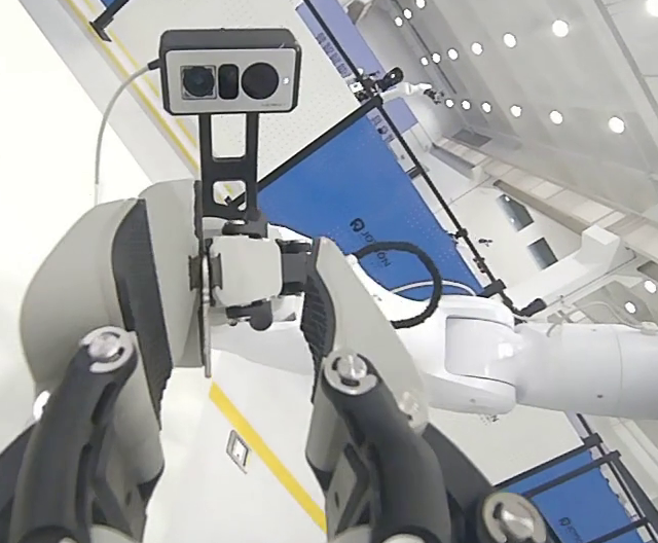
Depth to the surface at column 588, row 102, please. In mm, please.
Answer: ~6711 millimeters
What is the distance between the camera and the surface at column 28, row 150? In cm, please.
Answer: ~45.2 centimeters
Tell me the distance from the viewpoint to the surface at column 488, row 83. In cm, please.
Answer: ~761.9 centimeters
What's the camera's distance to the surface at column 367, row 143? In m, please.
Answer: ~3.015 meters
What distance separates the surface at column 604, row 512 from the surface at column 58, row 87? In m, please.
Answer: ~3.977 meters
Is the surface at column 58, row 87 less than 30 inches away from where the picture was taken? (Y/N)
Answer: Y
